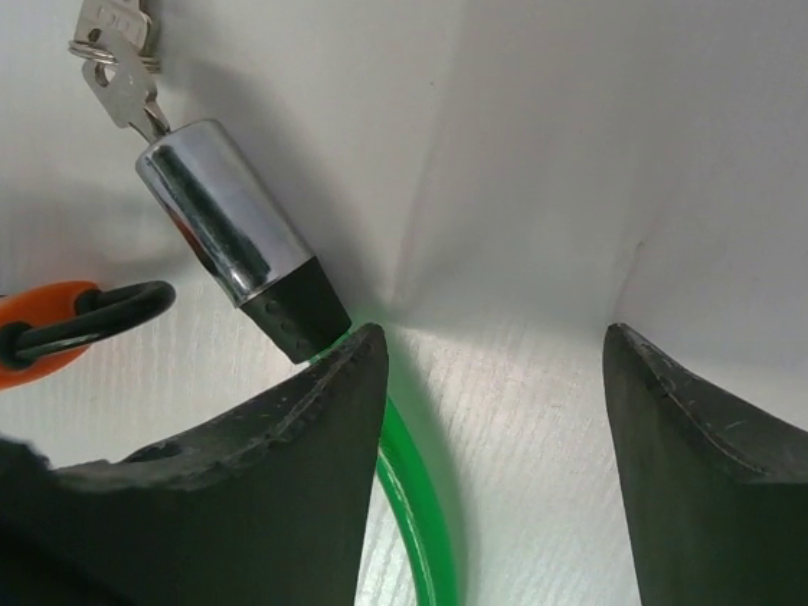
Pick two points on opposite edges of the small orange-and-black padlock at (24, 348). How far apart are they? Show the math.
Real span ≈ 2.0 cm
Edges: (9, 296), (33, 379)
Apparent span = √((33 − 9)² + (379 − 296)²) = 86 px
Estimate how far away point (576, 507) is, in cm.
16.8
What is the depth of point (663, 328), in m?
0.149
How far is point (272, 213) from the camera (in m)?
0.143
